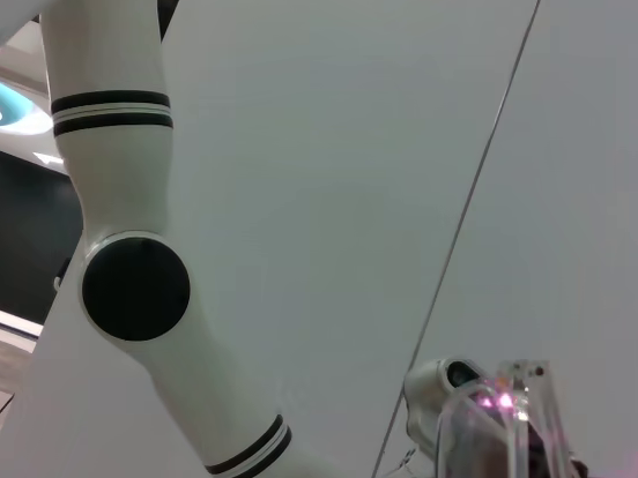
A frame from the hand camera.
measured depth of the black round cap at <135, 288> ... 381mm.
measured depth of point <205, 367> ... 410mm.
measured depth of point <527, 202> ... 734mm.
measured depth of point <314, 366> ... 698mm.
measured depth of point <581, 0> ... 766mm.
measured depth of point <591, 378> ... 715mm.
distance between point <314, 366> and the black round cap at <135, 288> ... 347mm.
